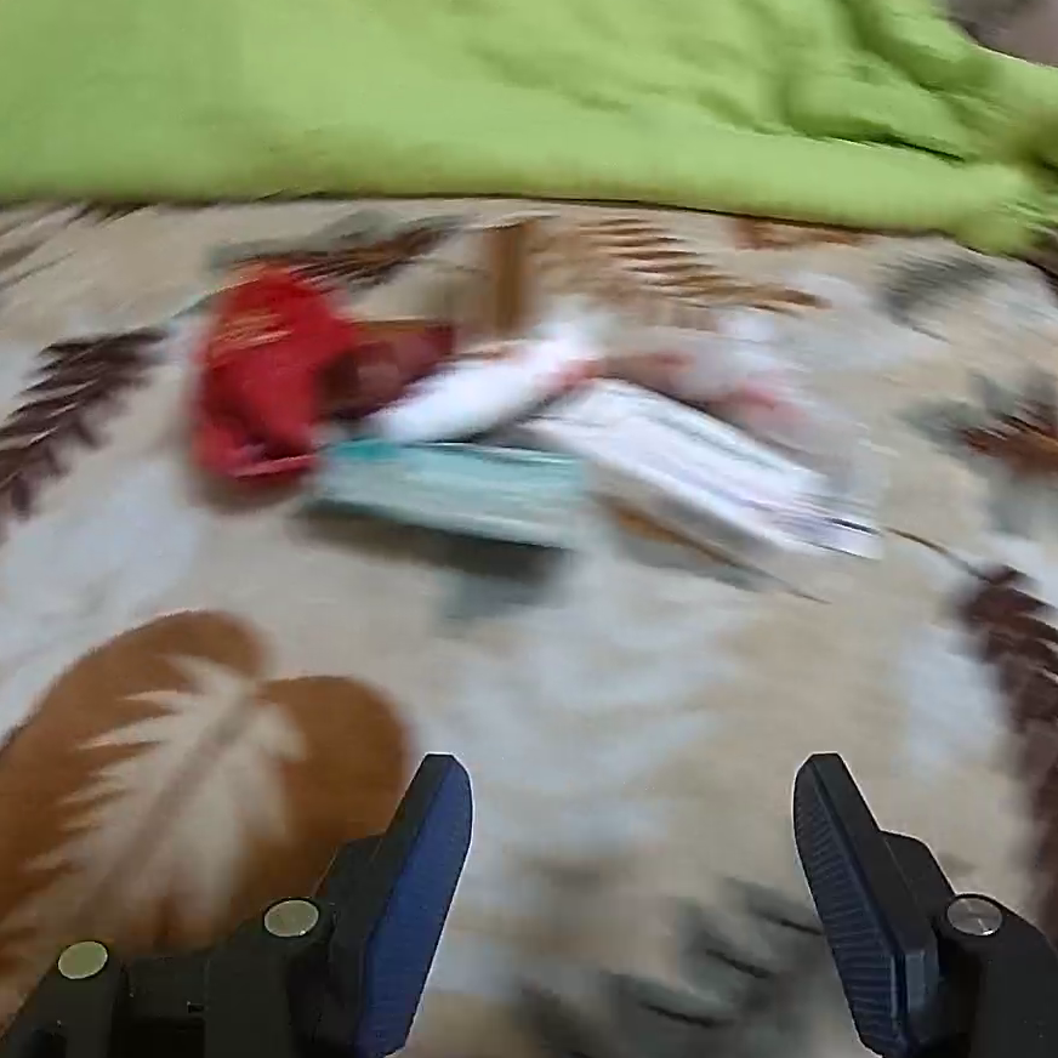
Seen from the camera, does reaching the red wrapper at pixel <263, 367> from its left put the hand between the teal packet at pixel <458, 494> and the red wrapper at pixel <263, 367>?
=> No.
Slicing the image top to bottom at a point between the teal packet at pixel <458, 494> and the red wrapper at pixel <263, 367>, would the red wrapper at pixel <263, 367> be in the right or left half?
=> Left.
